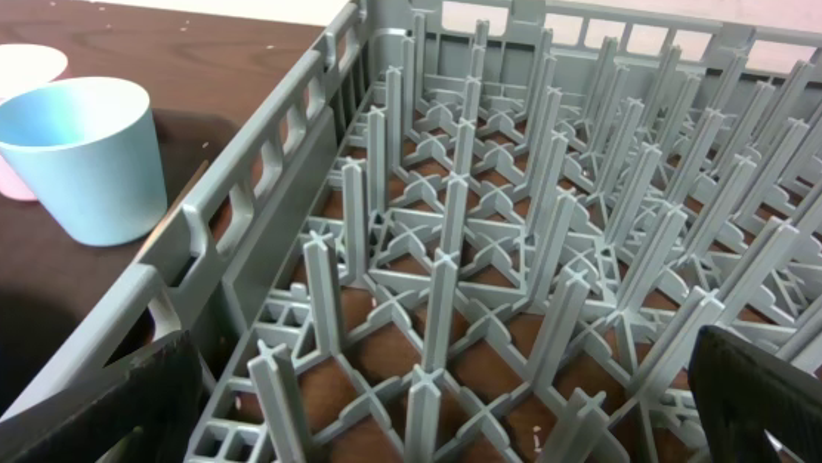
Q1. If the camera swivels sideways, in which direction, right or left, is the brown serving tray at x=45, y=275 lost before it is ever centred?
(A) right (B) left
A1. (A) right

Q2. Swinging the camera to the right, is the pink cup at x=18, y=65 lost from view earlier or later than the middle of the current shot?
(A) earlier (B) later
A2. (A) earlier

